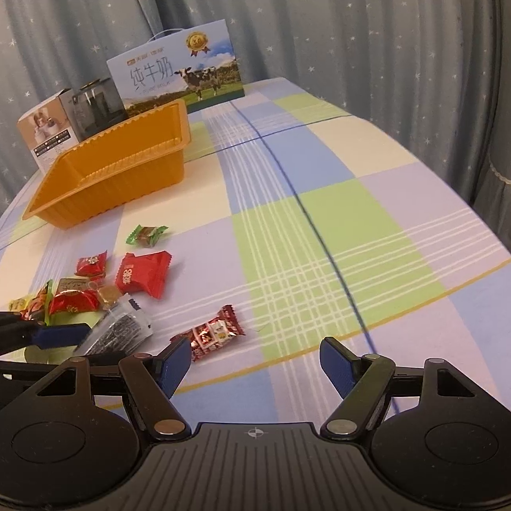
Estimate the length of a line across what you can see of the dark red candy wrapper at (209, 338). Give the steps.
Real size ~ 2.1 cm
Endpoints: (201, 324), (216, 349)
Apparent size = sqrt((216 - 201)**2 + (349 - 324)**2) = 29 px
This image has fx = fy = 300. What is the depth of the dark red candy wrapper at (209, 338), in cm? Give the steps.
Depth = focal length * real size / apparent size = 300 * 2.1 / 29 = 21.7 cm
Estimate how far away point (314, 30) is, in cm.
63.3
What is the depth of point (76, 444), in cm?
4.4
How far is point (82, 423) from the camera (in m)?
0.051
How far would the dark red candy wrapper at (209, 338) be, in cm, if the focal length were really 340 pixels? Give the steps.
Depth = focal length * real size / apparent size = 340 * 2.1 / 29 = 24.6 cm
